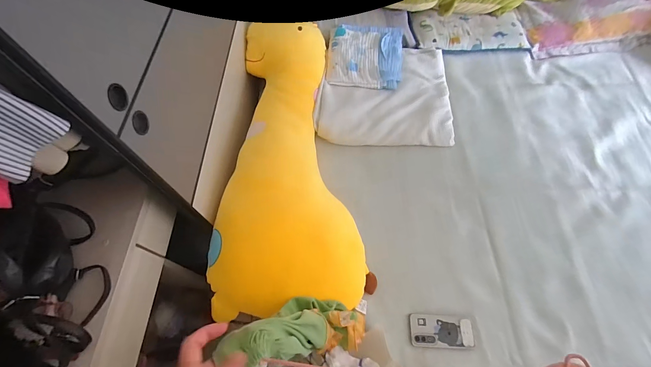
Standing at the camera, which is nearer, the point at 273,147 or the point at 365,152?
the point at 273,147

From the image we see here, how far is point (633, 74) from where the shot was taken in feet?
3.780

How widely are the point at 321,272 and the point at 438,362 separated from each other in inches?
14.81

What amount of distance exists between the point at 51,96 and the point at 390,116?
89.2 cm

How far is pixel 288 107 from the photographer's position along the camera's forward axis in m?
0.875

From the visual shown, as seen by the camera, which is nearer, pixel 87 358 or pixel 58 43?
pixel 58 43

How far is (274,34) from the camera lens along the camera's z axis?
39.97 inches

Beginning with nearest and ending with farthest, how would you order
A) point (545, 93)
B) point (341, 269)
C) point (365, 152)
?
point (341, 269), point (365, 152), point (545, 93)

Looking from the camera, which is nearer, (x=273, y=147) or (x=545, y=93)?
(x=273, y=147)

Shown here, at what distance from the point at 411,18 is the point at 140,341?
143.6 centimetres

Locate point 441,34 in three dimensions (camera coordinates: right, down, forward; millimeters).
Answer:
(485, -625, 1217)

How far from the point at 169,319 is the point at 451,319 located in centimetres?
85.7

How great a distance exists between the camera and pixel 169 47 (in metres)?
0.670

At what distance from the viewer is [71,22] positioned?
0.453 m

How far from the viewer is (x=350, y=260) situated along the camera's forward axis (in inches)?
28.49

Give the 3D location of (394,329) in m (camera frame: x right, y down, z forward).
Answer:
(0.181, 0.384, 0.761)

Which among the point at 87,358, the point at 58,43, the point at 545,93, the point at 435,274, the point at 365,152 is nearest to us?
the point at 58,43

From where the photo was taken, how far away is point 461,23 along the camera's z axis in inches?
48.85

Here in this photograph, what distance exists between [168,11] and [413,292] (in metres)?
0.872

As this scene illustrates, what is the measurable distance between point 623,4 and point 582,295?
1197mm

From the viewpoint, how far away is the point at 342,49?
110.1 centimetres

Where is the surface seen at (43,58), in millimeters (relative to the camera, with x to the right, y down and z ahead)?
(-413, -183, 425)

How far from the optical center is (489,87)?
1135 mm
